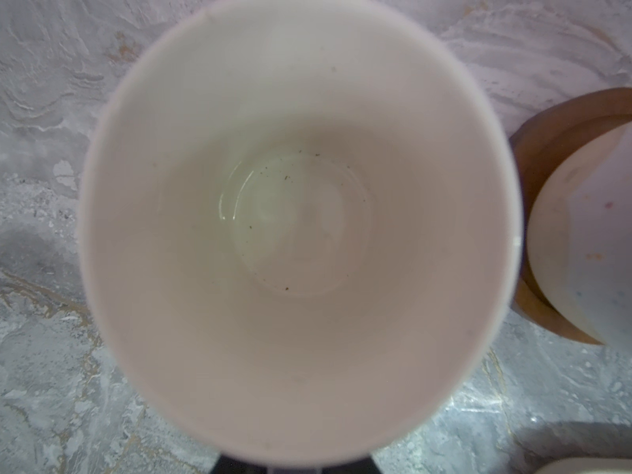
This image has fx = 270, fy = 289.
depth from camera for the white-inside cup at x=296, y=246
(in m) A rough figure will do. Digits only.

0.14

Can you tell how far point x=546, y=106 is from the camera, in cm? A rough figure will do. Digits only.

14

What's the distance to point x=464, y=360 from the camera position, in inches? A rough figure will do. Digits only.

2

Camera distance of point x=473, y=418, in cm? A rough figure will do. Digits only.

15

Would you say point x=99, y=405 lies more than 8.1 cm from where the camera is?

Yes.

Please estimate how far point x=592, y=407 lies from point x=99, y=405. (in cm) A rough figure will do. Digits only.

27

